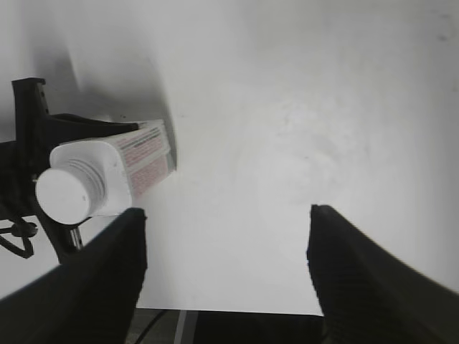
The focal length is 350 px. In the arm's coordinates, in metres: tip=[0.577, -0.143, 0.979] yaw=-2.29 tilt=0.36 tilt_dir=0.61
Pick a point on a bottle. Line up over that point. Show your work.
Bottle: pixel (96, 177)
Where the gripper would land: (303, 115)
Offset right in the picture ≈ -0.122 m
Offset up in the picture ≈ -0.027 m
Picture right, in the arm's axes = (cos(yaw), sin(yaw)) = (cos(-2.29), sin(-2.29)) = (-0.659, -0.752)
Picture up, in the arm's axes = (-sin(yaw), cos(yaw)) = (0.752, -0.659)
Move = offset right * picture right + offset up * picture up = -0.122 * (-0.659, -0.752) + (-0.027) * (0.752, -0.659) = (0.060, 0.110) m
Goal = tip + move = (0.577, -0.143) + (0.060, 0.110) = (0.637, -0.033) m
Length of the move = sqrt(0.060^2 + 0.110^2) = 0.125 m
Lined up before moving (within 0.02 m)? 0.125 >= 0.02, so no
